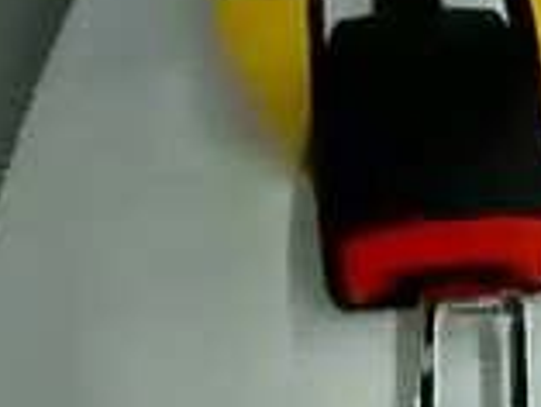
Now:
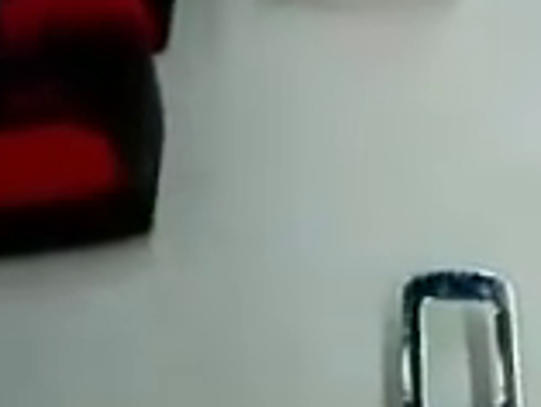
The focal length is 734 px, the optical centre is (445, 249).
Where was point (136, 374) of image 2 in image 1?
out of view
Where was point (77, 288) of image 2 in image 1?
out of view
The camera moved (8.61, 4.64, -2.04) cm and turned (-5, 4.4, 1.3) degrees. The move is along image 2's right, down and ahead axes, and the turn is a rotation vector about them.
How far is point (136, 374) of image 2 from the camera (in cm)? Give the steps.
Match in image 1: out of view, so can't triangulate
Depth ≈ 14.9 cm
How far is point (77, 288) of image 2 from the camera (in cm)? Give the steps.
Match in image 1: out of view, so can't triangulate
Depth ≈ 15.8 cm
